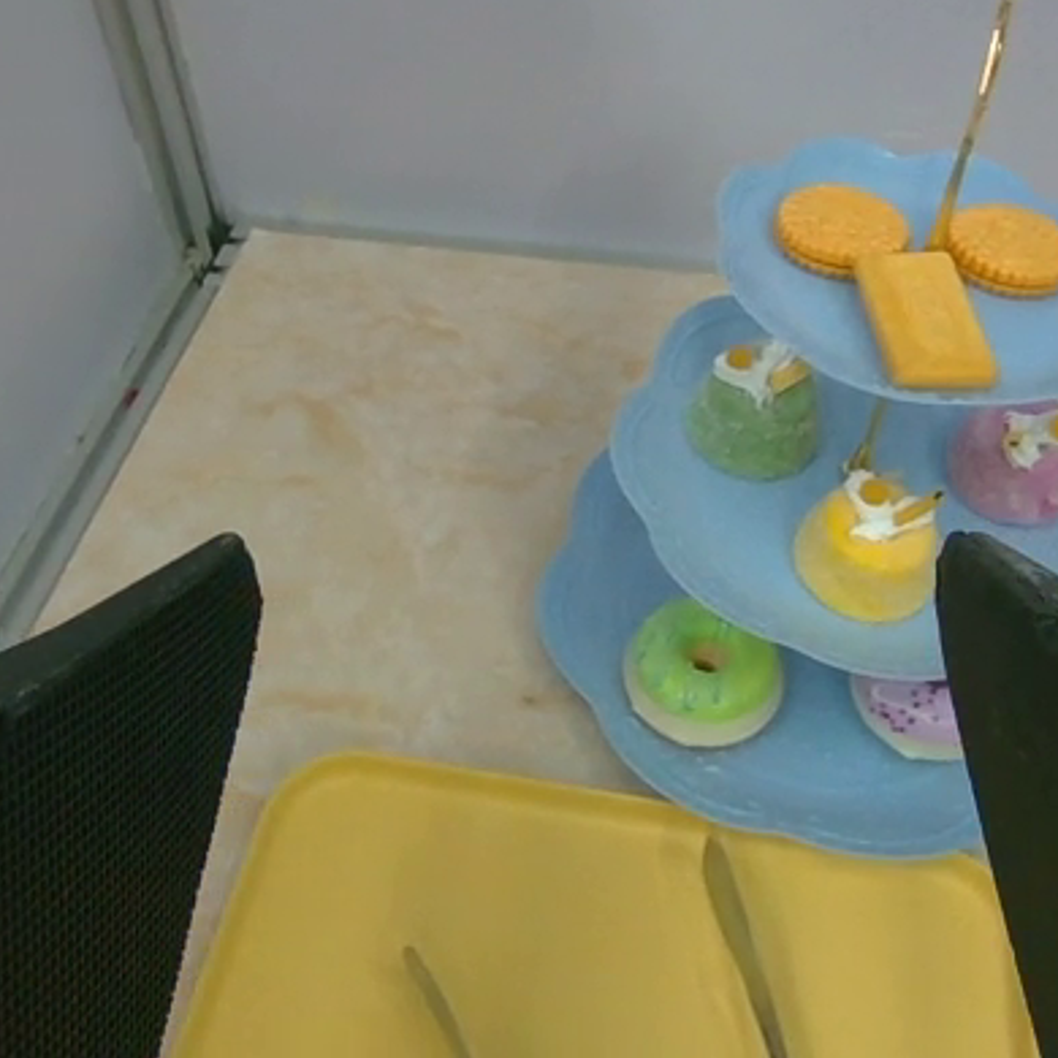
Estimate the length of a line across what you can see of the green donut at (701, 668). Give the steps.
Real size: about 6.5 cm
Edges: (634, 642), (768, 718)
Size in pixels = sqrt((768 - 634)^2 + (718 - 642)^2) = 154 px
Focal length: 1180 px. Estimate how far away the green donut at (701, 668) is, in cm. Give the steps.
Distance from the camera = focal length * real size / size in pixels = 1180 * 6.5 / 154 = 49.8 cm
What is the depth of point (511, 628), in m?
0.55
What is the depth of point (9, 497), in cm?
62.5
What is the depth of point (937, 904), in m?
0.46
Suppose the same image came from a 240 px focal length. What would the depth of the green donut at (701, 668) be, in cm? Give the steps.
Distance from the camera = focal length * real size / size in pixels = 240 * 6.5 / 154 = 10.1 cm
